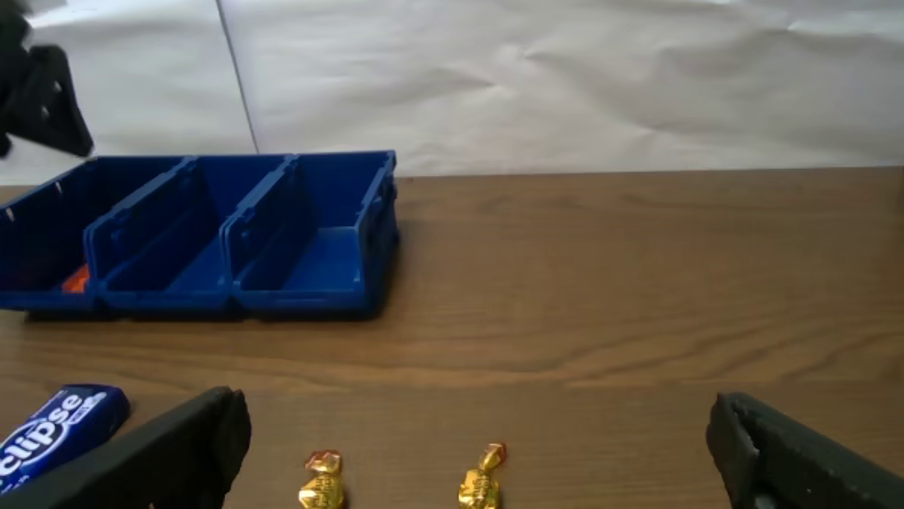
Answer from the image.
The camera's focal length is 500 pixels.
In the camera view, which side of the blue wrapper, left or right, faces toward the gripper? right
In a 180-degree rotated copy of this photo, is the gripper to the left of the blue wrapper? yes
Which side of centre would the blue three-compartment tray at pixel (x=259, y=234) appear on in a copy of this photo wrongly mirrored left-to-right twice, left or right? left
